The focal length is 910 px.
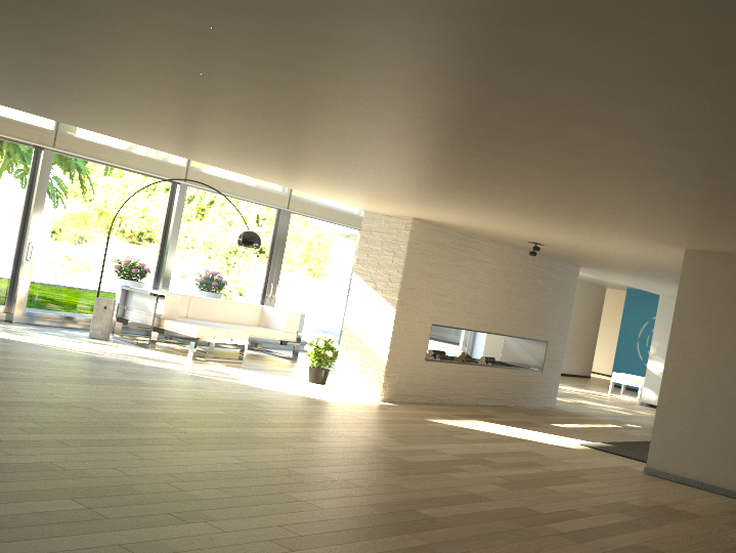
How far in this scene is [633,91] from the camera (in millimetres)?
3096

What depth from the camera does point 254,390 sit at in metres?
8.59

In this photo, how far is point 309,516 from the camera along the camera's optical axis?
171 inches

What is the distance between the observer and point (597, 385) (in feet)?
62.4

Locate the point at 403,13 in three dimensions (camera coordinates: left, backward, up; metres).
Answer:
(-0.11, -2.75, 0.79)

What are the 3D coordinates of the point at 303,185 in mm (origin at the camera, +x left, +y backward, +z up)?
(585, -8377, 827)

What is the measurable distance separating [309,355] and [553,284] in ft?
11.8

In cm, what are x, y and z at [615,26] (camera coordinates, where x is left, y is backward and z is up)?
(-68, -248, 69)

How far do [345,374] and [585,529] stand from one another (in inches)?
197

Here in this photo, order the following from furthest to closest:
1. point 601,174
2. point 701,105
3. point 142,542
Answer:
point 601,174
point 142,542
point 701,105

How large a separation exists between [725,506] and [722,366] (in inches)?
47.5

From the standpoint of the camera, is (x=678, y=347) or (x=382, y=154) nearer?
(x=382, y=154)

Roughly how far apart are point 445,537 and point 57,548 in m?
1.85

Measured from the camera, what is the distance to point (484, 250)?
34.5 ft

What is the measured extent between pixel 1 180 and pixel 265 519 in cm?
779

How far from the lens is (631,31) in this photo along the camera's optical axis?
8.19 ft

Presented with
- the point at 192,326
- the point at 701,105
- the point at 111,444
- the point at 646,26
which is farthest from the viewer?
the point at 192,326

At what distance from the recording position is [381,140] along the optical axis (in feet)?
16.7

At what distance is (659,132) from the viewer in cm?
362

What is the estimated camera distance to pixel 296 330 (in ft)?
40.6

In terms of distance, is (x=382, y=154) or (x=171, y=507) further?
(x=382, y=154)

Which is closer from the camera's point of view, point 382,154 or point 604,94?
point 604,94

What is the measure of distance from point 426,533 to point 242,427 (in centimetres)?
241
